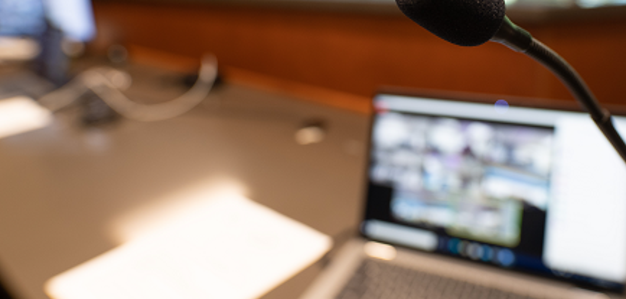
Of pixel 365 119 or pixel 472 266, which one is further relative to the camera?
pixel 365 119

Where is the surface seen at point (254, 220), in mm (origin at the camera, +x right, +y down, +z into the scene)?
(-104, 128, 889)

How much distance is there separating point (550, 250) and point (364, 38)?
0.84 metres

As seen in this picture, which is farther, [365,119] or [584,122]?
[365,119]

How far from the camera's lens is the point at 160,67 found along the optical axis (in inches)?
83.0

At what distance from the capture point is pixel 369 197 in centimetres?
78

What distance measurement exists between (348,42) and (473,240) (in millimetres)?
826

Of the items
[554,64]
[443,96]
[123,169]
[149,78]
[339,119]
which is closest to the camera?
[554,64]

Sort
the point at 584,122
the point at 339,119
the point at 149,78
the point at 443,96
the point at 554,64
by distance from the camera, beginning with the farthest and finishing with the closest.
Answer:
the point at 149,78 > the point at 339,119 > the point at 443,96 > the point at 584,122 > the point at 554,64

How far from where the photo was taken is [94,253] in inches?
32.8

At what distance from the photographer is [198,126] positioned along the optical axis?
1.40 metres

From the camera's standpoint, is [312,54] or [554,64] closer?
[554,64]

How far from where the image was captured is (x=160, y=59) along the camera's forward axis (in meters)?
2.19

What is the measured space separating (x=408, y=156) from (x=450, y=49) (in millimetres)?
488

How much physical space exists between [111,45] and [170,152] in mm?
1480

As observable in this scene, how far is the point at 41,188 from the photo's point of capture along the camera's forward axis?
42.8 inches

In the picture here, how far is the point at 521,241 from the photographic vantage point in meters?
0.66

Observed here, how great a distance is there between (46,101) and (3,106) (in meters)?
0.14

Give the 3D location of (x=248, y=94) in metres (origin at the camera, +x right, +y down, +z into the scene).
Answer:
(-0.21, -0.19, 1.65)

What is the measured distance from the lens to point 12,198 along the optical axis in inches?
41.1

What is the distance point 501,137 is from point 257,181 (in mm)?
545

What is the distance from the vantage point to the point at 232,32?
1767 millimetres

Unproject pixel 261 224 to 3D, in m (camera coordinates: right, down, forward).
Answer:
(-0.09, 0.13, 0.87)
